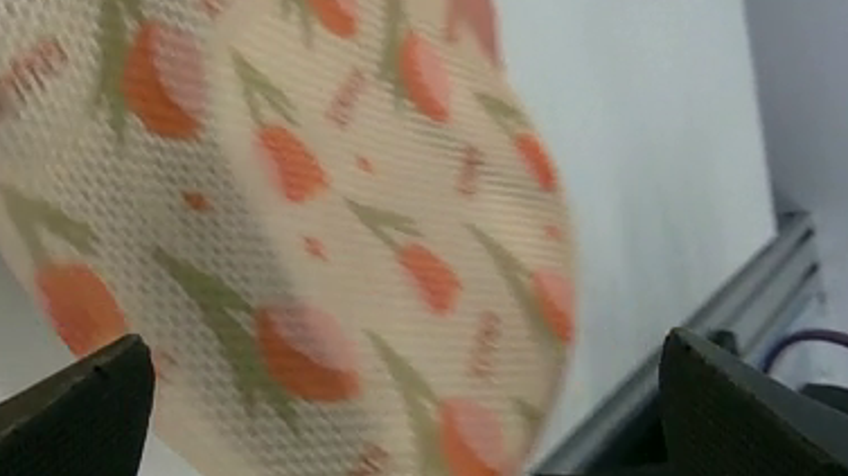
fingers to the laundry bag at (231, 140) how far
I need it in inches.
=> about 3.2 inches
